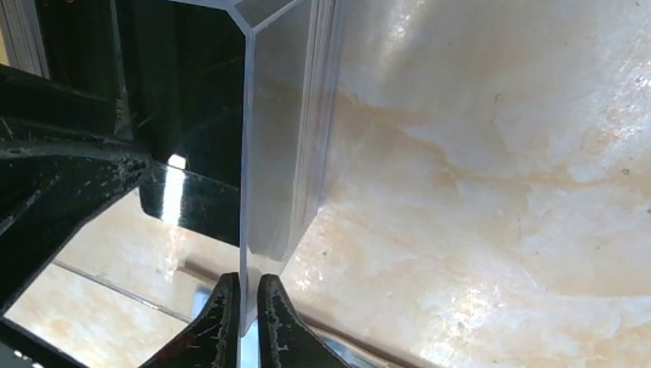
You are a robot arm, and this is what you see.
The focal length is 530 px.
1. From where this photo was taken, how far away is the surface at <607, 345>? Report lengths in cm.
18.0 centimetres.
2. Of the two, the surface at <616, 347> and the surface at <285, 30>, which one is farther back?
The surface at <616, 347>.
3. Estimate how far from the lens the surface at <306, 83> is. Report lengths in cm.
14.2 centimetres.
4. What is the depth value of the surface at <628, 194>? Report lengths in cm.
15.2 centimetres.
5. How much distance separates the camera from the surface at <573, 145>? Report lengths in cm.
15.0 centimetres.
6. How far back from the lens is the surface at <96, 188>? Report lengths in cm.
14.3 centimetres.
